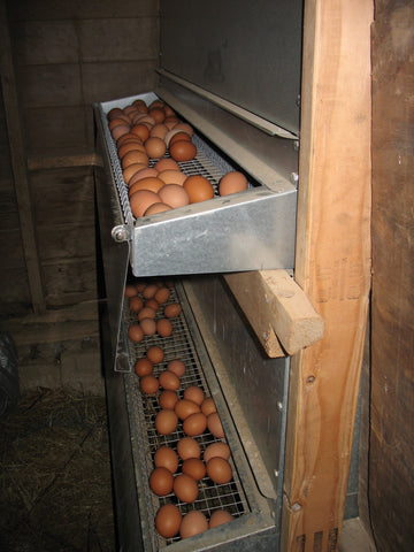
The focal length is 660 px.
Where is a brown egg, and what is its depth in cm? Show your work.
Pixel: (168, 520)
Opposite edges: (167, 537), (169, 504)
Apparent size = √((169 - 167)² + (537 - 504)²) = 33 px
Actual size ≈ 5.8 cm
Distance from the camera = focal length · actual size / apparent size = 660 · 5.8 / 33 = 116.0 cm
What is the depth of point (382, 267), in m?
0.852
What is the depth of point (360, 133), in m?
0.818
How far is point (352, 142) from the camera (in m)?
0.818
